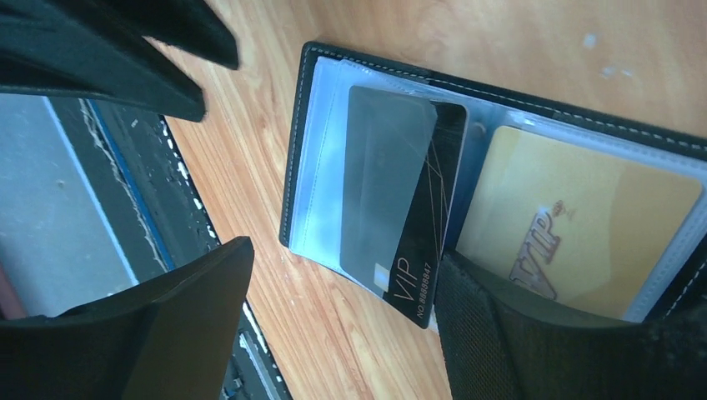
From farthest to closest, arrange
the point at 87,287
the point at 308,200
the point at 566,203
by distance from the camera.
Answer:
the point at 87,287, the point at 308,200, the point at 566,203

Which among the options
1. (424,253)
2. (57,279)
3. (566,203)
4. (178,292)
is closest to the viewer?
(178,292)

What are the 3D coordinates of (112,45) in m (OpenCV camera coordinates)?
(-0.054, -0.034, 0.080)

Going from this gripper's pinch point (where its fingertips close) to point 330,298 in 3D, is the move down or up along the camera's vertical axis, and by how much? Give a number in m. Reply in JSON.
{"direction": "down", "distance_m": 0.035}

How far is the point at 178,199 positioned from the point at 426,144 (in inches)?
7.15

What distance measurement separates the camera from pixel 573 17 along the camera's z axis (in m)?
0.108

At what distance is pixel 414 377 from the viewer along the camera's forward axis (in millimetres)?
180

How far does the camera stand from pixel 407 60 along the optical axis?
5.38 inches

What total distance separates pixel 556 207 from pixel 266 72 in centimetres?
13.6

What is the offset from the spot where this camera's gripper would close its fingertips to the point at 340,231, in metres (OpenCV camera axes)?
(0.002, -0.005, 0.014)

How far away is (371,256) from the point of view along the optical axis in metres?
0.152

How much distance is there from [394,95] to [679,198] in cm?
8.9

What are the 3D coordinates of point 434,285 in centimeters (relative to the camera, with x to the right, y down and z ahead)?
(3.1, 3.2, 13.0)

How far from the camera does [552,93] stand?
0.116m

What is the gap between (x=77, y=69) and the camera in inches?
3.56

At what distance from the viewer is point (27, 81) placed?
9.5 centimetres

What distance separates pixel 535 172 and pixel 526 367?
0.222ft

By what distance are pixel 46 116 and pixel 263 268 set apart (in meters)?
0.240

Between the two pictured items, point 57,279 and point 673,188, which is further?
point 57,279

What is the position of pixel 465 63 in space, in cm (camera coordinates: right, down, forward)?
(4.1, -4.8, 12.7)

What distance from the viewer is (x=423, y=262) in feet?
0.436

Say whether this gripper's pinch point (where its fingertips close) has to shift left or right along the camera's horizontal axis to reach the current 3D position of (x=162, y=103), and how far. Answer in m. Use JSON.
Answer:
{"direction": "left", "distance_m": 0.045}

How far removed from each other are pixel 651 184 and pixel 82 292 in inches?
17.95

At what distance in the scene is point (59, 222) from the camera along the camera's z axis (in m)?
0.342

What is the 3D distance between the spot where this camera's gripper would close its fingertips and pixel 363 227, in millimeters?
14

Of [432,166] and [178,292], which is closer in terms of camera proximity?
[178,292]

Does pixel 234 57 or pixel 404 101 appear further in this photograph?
pixel 404 101
